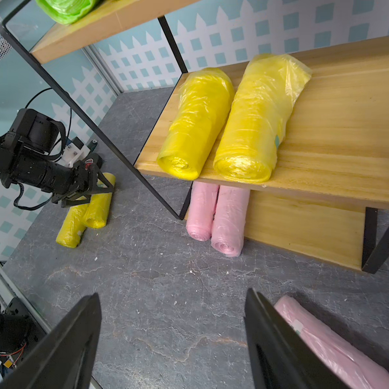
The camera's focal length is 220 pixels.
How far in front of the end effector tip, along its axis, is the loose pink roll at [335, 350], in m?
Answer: 0.072 metres.
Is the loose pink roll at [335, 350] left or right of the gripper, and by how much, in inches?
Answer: Right by 6.8 inches.
